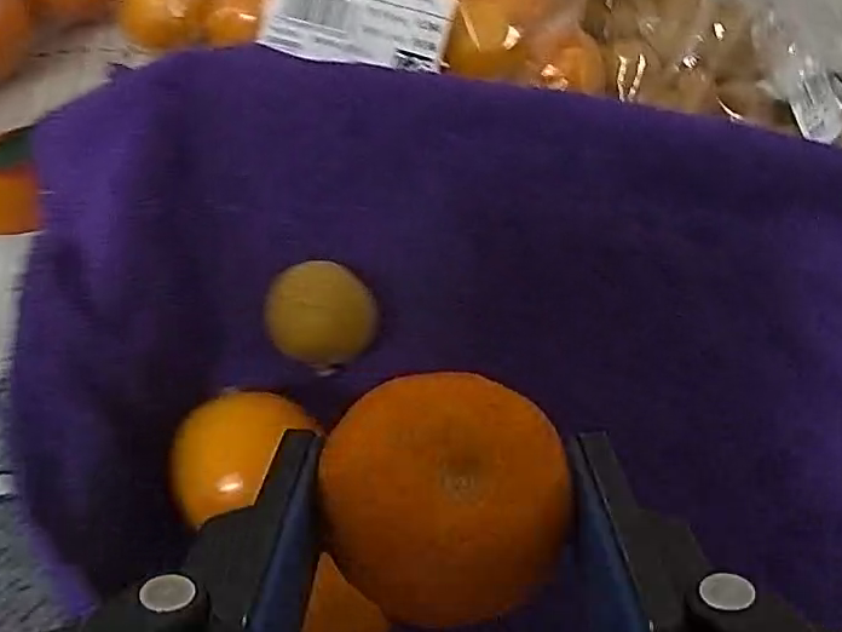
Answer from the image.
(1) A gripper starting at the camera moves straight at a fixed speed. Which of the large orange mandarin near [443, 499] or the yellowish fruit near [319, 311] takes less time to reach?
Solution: the large orange mandarin
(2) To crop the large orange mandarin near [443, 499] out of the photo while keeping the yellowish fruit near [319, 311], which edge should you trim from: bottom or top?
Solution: bottom
